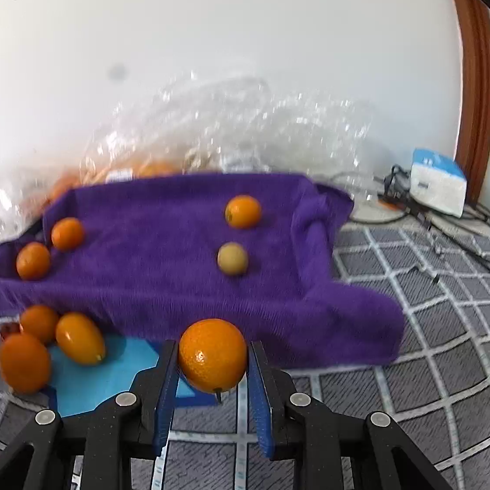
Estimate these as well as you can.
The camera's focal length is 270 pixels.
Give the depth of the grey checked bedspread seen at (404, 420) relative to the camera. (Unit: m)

Estimated at 0.108 m.

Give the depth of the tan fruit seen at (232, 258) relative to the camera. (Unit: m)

Estimated at 0.199 m.

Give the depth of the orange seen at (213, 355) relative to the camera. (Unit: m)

Estimated at 0.103 m.

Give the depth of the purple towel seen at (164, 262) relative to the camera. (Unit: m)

Estimated at 0.235 m.

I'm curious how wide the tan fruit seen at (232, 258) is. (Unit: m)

My estimate is 0.024 m.

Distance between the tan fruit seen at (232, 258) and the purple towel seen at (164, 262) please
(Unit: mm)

Around 68 mm, point to point.

